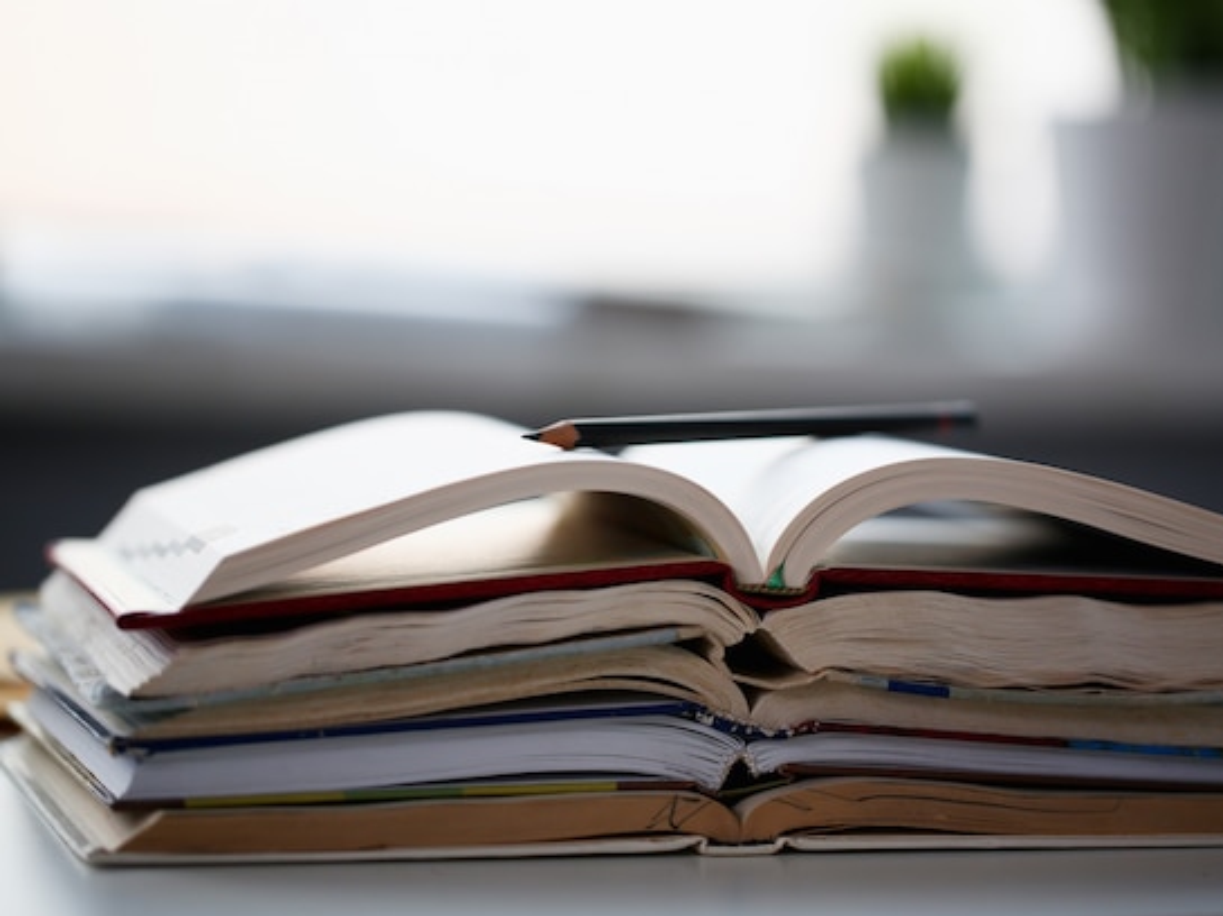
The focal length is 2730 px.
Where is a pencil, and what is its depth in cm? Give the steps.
Position in the image: (757, 423)
Opposite edges: (523, 436), (972, 414)
Apparent size = sqrt((972 - 523)**2 + (436 - 414)**2) = 450 px
Real size ~ 12.8 cm
Distance from the camera = focal length * real size / apparent size = 2730 * 12.8 / 450 = 77.7 cm
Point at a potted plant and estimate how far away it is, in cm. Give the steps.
Position in the image: (916, 185)
Opposite edges: (912, 317), (921, 37)
Apparent size = sqrt((921 - 912)**2 + (317 - 37)**2) = 280 px
Real size ~ 19.0 cm
Distance from the camera = focal length * real size / apparent size = 2730 * 19.0 / 280 = 185.2 cm
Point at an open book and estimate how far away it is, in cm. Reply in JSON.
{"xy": [645, 528], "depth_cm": 76.5}
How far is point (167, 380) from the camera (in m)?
1.581
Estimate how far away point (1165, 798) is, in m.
0.713
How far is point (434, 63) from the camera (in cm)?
172.6
